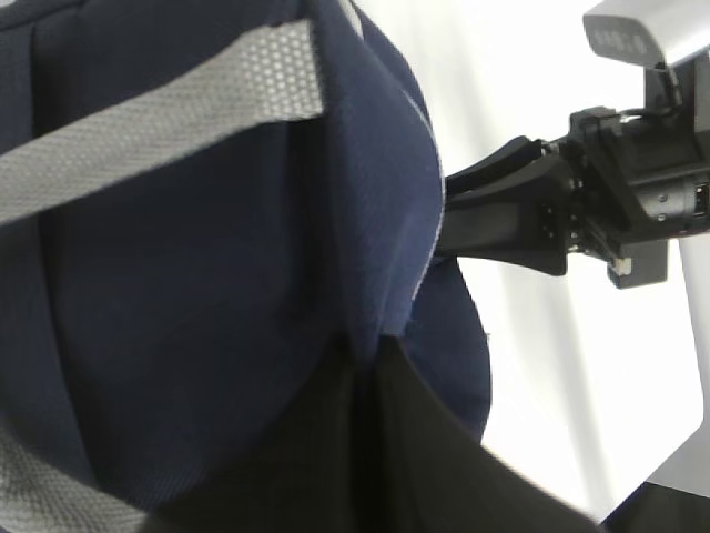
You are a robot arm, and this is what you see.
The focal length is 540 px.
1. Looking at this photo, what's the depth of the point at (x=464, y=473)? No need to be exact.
3 inches.
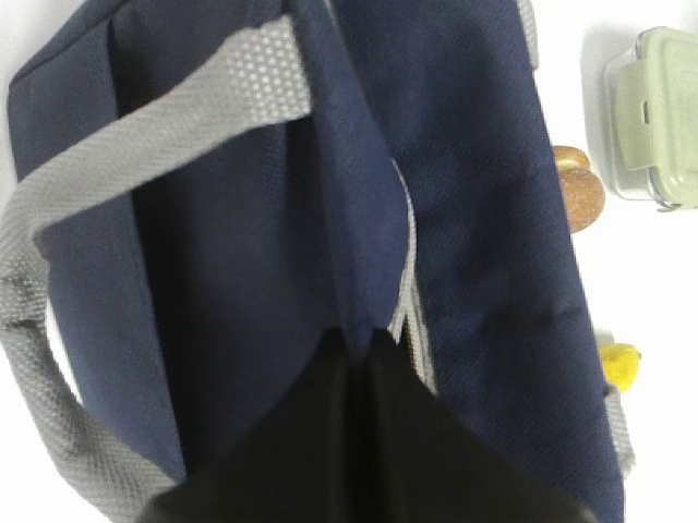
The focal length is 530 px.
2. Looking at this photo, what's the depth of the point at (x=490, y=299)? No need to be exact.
5 inches.
